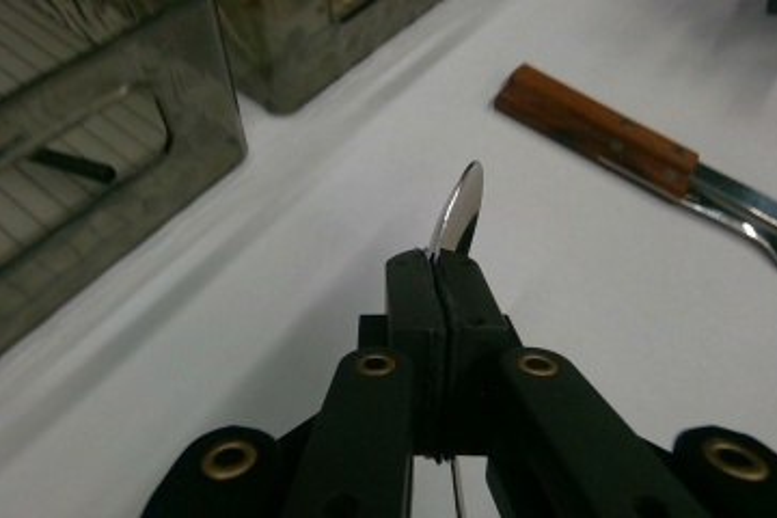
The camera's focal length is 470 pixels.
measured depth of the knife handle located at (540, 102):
22.9 cm
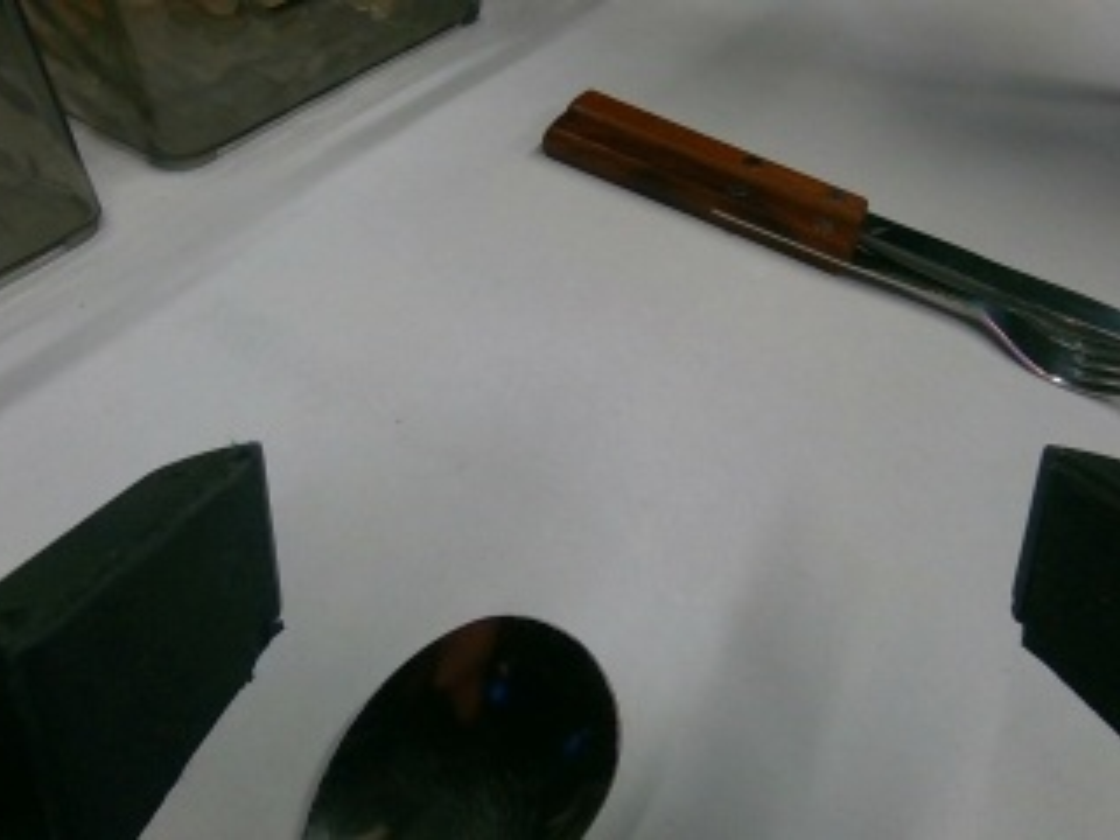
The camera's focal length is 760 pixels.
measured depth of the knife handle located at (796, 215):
21.8 cm
